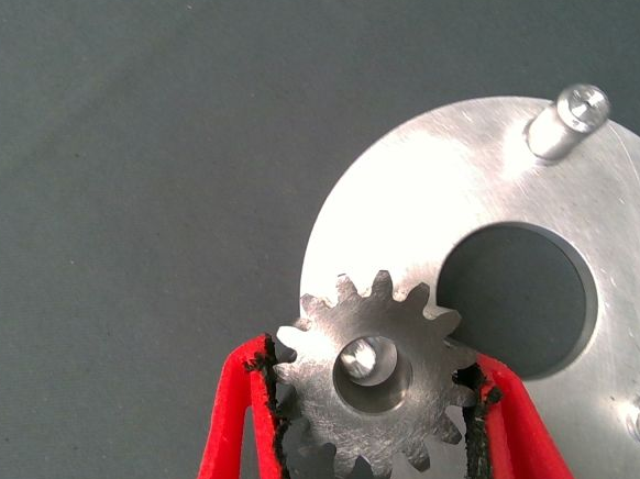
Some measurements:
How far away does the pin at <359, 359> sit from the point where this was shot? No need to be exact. 89 mm.
